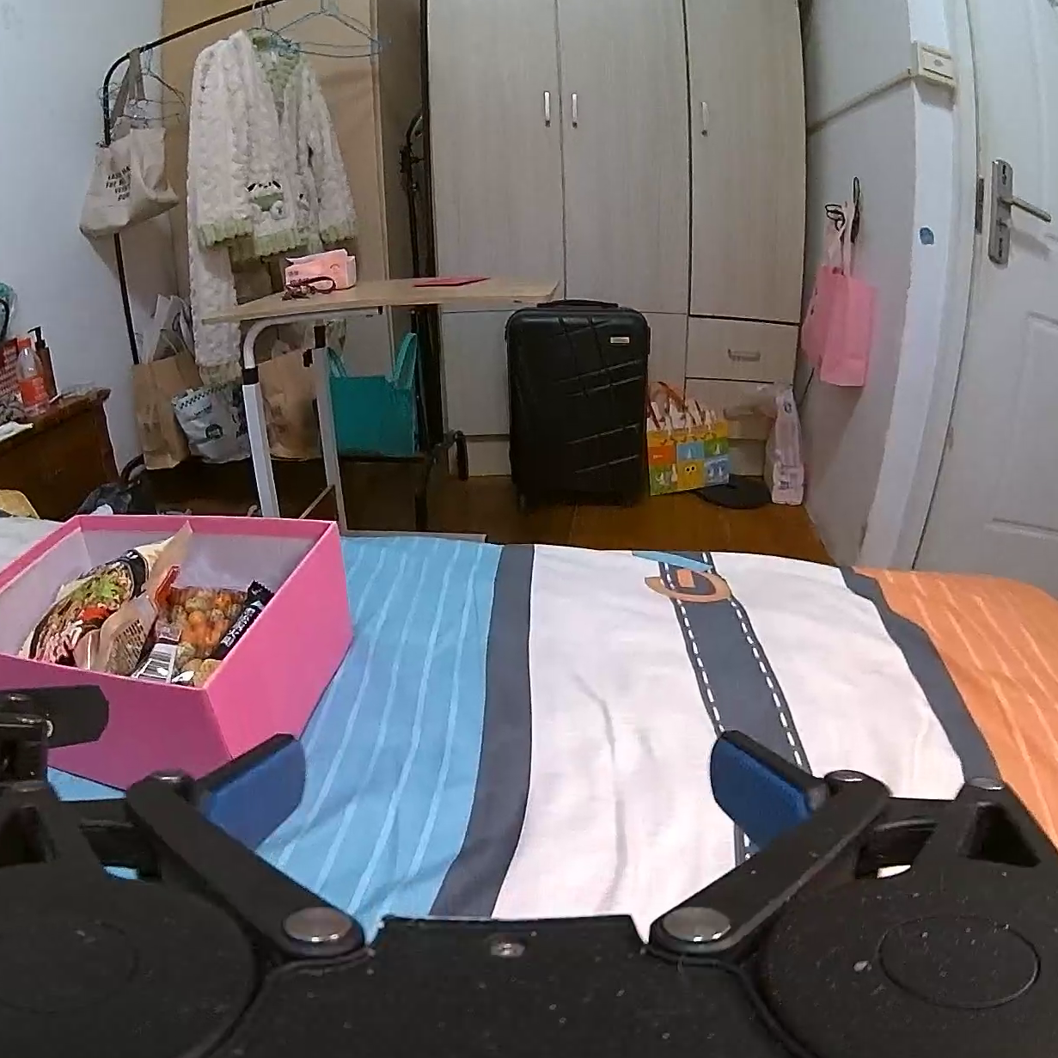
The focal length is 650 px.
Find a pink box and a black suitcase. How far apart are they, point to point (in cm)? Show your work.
Pink box: pixel (265, 691), depth ≈ 36.7 cm
Black suitcase: pixel (576, 357), depth ≈ 148.9 cm
Difference across the image ≈ 71.5 cm
Depth difference = 148.9 - 36.7 = 112.2 cm
Total distance = √(difference across the image² + depth difference²) = √(71.5² + 112.2²) = 133.0 cm
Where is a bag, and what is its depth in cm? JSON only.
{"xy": [131, 186], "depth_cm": 127.5}
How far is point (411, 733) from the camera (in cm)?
41.2
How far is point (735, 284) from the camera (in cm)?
155.5
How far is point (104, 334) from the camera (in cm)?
153.0
